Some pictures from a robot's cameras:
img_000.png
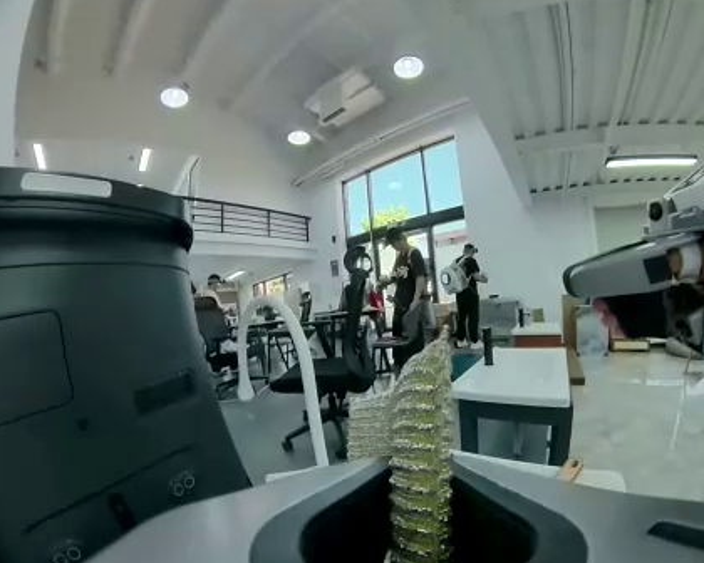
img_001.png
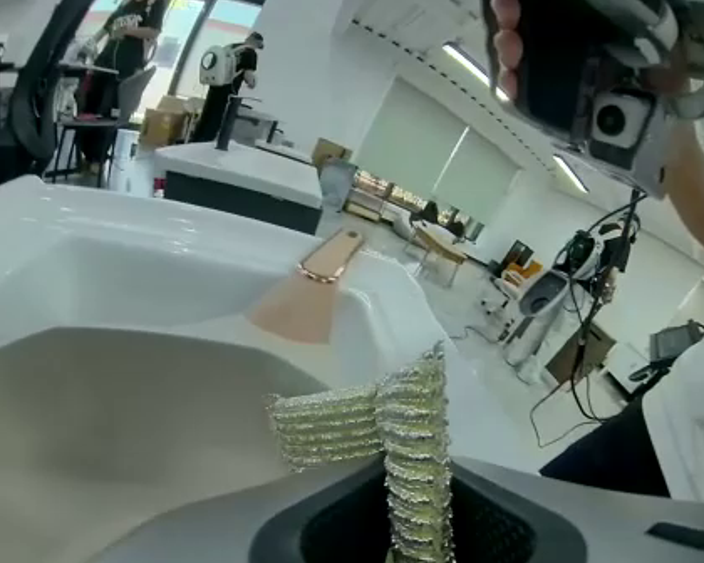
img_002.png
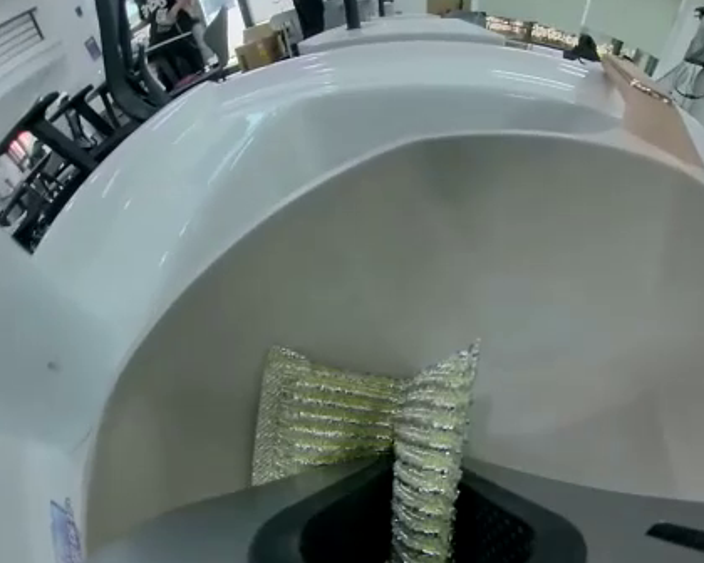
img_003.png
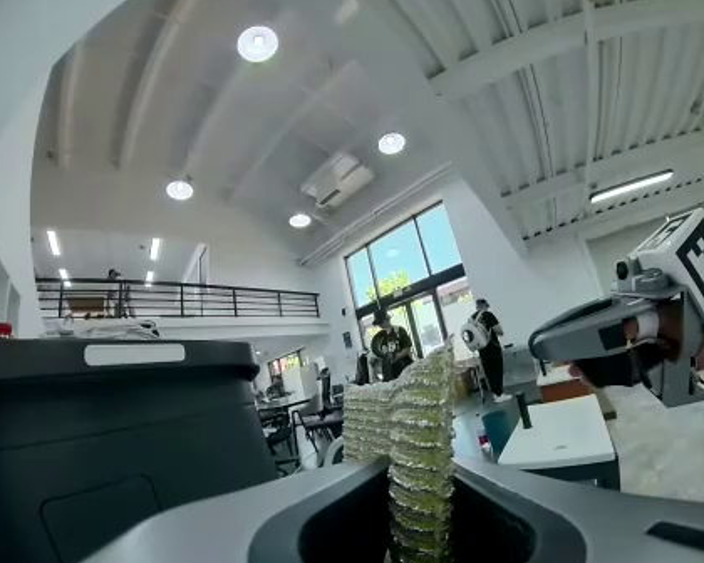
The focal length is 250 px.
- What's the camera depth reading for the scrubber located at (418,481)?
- It's roughly 0.07 meters from the lens.
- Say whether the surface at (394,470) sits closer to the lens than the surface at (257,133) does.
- Yes
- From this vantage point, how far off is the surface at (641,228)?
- I'd estimate 2.66 meters.
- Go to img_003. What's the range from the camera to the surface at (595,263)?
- Approximately 3.14 meters.
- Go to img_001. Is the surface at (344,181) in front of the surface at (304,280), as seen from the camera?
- No
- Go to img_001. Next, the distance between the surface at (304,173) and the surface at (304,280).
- They're about 0.80 meters apart.
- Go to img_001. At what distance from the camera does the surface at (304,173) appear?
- It's about 0.87 meters away.
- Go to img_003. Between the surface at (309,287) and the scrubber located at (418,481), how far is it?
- I'd say 7.55 meters.
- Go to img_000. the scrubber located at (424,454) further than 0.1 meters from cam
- No
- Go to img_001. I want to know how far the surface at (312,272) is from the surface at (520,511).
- My estimate is 0.16 meters.
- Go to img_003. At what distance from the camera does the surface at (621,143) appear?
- 1.69 meters.
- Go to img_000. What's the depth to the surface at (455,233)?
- It's 4.86 meters away.
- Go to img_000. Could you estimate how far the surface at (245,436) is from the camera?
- 1.63 meters.
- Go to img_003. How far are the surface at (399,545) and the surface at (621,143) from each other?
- Somewhere around 3.64 meters.
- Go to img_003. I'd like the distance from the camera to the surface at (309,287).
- 7.51 meters.
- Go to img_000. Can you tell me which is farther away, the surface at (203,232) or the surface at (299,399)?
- The surface at (203,232) is deeper.
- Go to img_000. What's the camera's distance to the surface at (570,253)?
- 3.30 meters, roughly.
